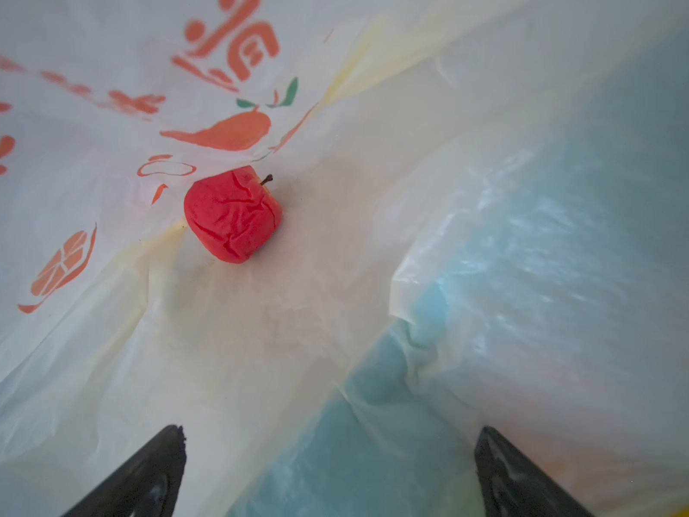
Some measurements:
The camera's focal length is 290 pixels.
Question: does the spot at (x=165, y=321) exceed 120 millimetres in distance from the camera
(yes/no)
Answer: yes

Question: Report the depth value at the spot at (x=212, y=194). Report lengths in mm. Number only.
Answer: 209

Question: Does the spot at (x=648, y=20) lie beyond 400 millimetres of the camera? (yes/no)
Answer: no

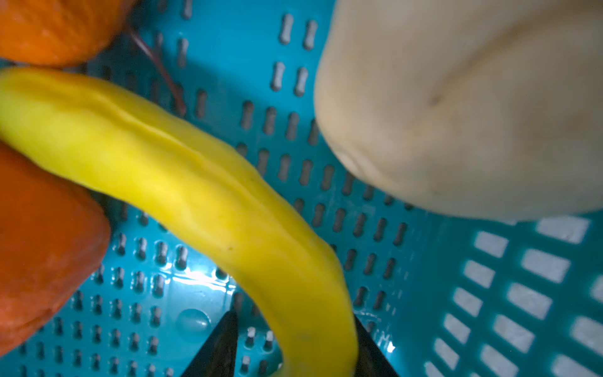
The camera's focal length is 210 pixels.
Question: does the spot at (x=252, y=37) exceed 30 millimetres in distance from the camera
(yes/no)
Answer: yes

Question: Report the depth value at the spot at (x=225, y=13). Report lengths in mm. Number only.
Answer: 78

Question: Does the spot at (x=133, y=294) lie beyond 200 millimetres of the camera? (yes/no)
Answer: no

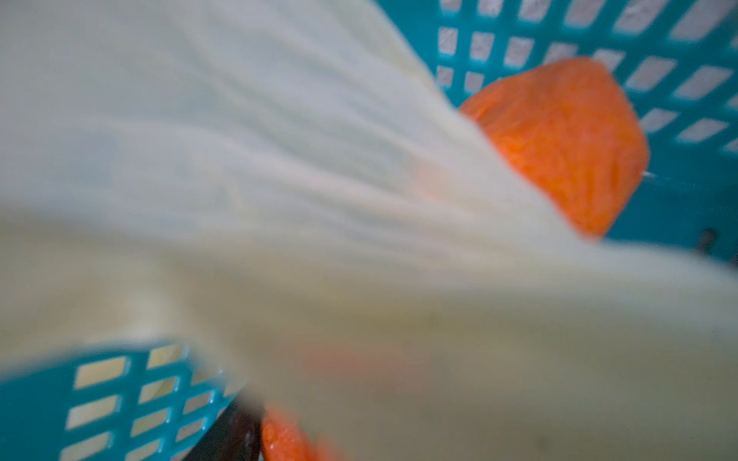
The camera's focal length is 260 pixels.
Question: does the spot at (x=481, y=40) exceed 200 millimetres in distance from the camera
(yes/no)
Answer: no

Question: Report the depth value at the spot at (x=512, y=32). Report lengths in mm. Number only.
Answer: 86

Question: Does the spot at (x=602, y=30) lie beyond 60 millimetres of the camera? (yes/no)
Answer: yes

